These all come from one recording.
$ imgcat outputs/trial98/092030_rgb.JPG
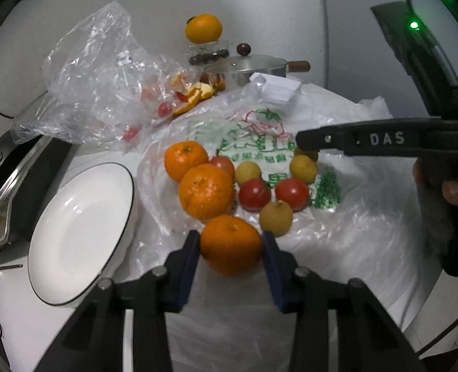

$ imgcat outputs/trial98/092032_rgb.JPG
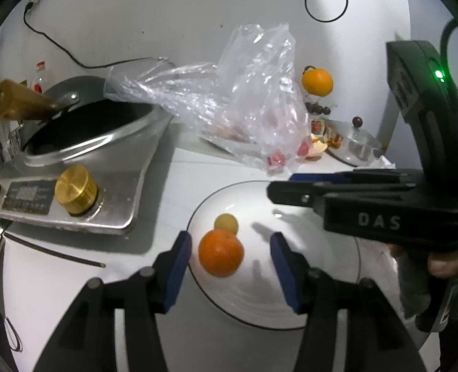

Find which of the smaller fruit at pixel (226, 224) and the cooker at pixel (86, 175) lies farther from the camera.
The smaller fruit, I'd say.
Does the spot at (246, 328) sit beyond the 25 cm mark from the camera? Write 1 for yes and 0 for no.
0
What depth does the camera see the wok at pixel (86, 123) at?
About 21.7 cm from the camera.
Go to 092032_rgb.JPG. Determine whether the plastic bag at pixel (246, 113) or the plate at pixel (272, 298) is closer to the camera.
The closer one is the plate.
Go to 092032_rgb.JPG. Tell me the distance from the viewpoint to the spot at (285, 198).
Depth: 13.1 cm.
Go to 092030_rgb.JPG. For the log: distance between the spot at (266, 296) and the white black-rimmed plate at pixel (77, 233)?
Just about 20.5 cm.
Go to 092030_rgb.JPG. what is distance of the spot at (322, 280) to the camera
It's 6.6 cm away.
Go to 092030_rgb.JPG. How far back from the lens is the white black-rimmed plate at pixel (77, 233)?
It's about 15.7 cm away.
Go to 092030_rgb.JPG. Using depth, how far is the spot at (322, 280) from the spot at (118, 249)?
Straight line: 12.9 cm.
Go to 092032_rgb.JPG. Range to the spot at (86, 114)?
It's about 22.9 cm away.
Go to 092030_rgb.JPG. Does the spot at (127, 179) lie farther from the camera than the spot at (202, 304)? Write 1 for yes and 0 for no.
1
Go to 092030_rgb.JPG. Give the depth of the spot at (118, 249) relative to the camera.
Approximately 11.2 cm.
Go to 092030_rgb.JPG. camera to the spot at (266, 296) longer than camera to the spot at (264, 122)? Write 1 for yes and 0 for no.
0
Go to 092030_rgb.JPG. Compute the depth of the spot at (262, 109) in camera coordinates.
Close to 20.9 cm.
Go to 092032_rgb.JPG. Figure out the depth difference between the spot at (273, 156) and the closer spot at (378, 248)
15.8 cm, approximately.
